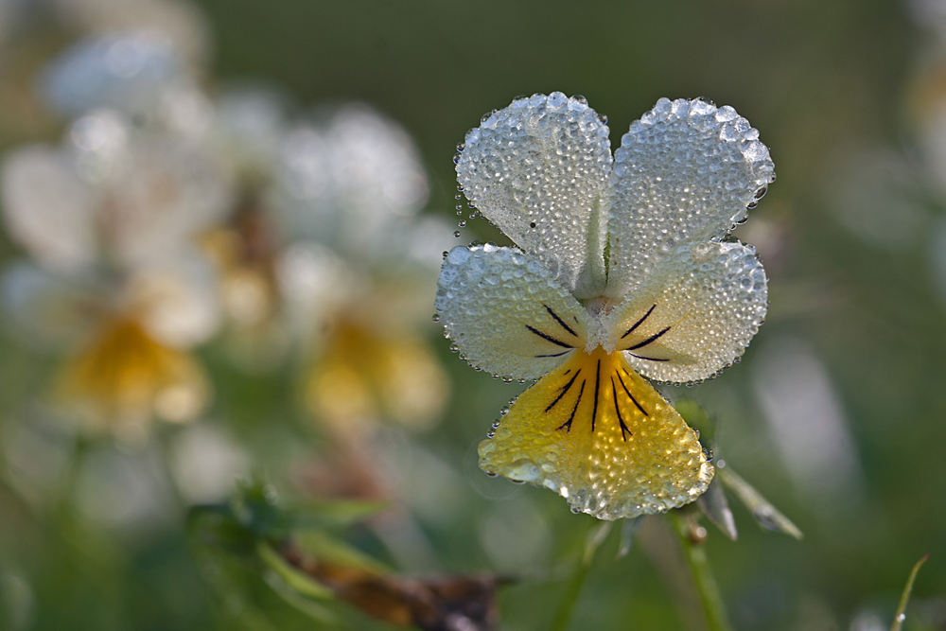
### width of the pansy flower near 606,289?
1.5 centimeters or so.

### How long do you think the upper petal pair near 621,201 is?
About 1.4 centimeters.

